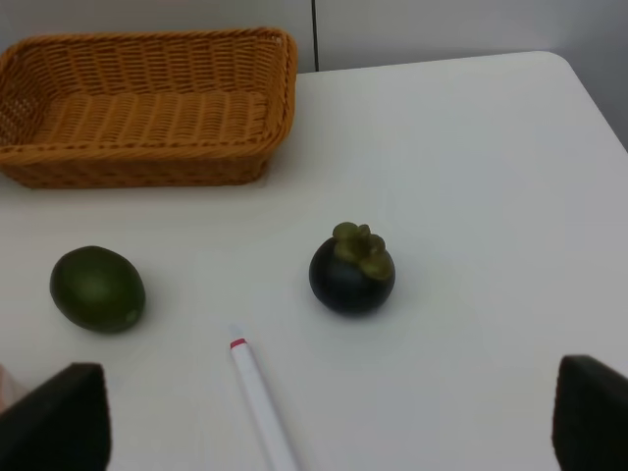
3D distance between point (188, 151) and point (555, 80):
0.385m
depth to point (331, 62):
0.663m
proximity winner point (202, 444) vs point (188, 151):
point (202, 444)
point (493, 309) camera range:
0.434m
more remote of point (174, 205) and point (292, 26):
point (292, 26)
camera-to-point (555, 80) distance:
0.612m
